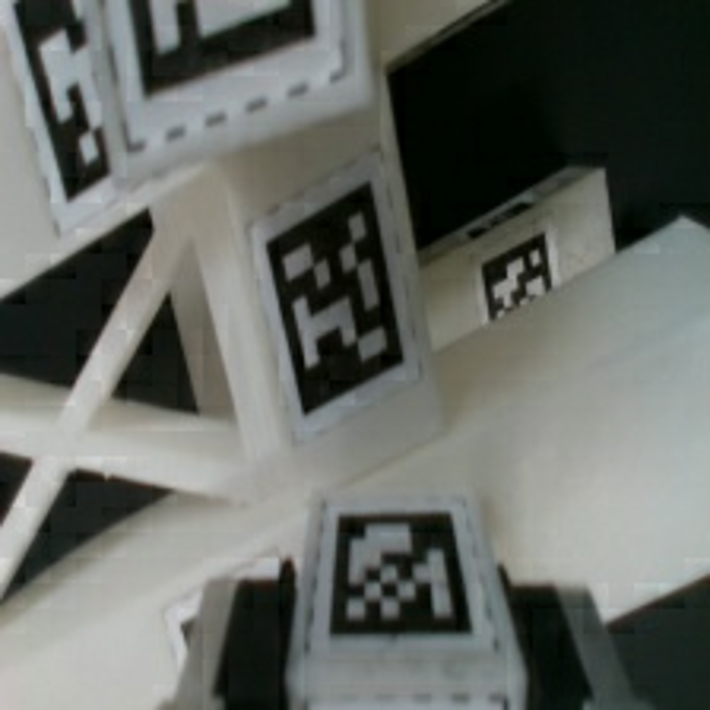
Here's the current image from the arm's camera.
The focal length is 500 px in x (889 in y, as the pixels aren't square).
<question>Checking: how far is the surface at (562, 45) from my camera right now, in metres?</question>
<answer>Roughly 0.177 metres from the viewpoint.</answer>
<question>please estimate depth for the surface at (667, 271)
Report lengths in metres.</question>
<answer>About 0.103 metres from the camera.</answer>
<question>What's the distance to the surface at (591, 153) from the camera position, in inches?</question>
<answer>Roughly 7.2 inches from the viewpoint.</answer>
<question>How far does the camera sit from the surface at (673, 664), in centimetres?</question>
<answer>Around 21.9 centimetres.</answer>
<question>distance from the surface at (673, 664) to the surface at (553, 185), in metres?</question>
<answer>Best guess: 0.139 metres.</answer>
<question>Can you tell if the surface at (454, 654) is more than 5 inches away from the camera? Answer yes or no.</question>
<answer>no</answer>
